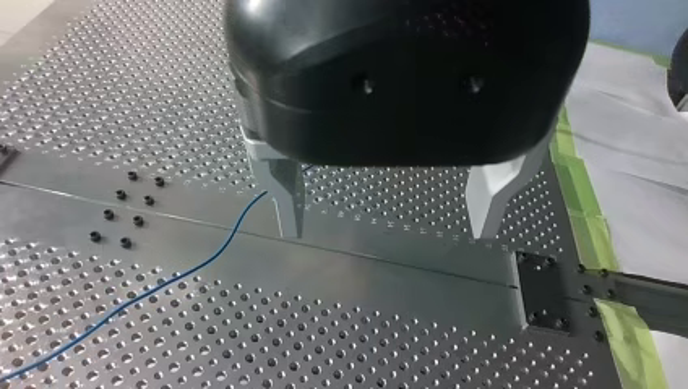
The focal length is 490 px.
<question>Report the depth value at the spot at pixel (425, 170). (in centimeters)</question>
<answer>I'd estimate 65.8 centimeters.</answer>
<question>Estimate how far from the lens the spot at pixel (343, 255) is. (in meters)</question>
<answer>Maybe 0.535 meters.</answer>
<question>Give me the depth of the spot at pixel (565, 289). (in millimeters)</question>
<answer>I'd say 560 millimeters.</answer>
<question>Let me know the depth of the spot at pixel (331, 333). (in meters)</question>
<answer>0.469 meters, roughly.</answer>
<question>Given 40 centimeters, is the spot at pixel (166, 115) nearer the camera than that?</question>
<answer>No</answer>
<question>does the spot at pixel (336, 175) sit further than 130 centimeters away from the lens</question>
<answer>No</answer>
